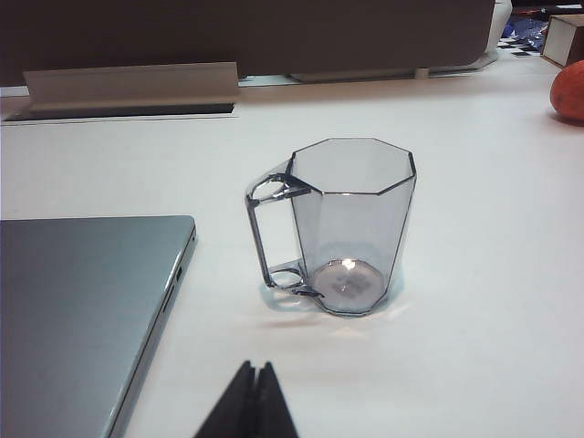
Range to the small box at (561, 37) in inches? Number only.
29.4
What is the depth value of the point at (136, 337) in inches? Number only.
10.3
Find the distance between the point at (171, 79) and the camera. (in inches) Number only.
27.9
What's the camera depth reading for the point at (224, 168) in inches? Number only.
19.2
